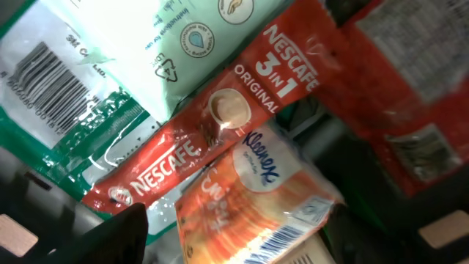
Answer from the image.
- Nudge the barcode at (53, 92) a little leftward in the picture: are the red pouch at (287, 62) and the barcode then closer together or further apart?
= further apart
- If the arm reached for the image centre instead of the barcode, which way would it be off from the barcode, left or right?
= right
